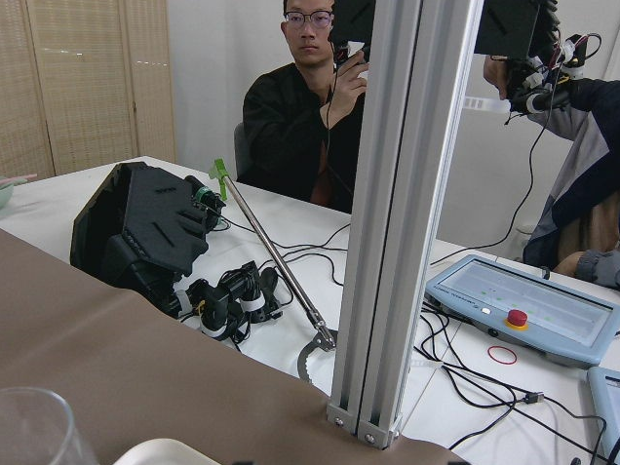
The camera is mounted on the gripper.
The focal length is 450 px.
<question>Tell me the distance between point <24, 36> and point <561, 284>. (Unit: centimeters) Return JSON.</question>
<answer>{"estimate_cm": 191.7}</answer>
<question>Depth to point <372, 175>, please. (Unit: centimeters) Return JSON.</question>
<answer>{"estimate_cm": 33.9}</answer>
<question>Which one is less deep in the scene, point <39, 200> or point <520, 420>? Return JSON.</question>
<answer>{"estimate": "point <520, 420>"}</answer>
